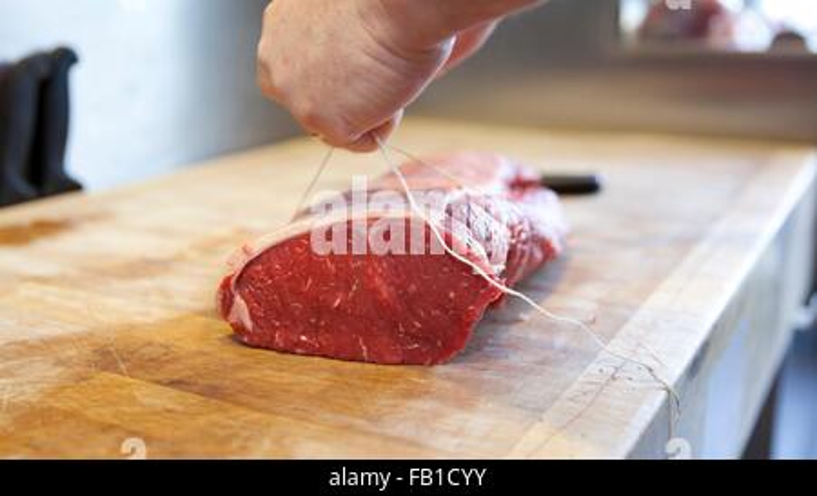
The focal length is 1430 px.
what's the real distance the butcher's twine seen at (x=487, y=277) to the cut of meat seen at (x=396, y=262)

Around 5.8 cm.

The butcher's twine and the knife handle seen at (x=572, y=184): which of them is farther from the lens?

The knife handle.

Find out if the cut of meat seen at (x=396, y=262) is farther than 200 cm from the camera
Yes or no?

No.

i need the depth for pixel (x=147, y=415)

Around 81.4 cm.

